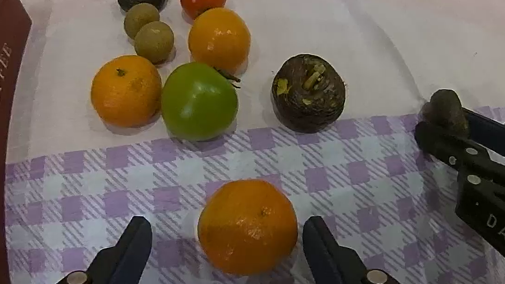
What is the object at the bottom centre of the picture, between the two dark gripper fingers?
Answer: An orange citrus fruit
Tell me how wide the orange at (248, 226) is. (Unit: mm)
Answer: 39
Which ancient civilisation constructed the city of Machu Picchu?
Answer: The Inca civilisation
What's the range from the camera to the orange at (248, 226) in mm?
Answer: 102
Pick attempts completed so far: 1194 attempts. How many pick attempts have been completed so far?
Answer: 1194 attempts
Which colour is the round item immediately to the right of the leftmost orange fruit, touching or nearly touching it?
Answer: Green
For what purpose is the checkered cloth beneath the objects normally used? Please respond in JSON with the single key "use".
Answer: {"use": "covering and protecting a table"}
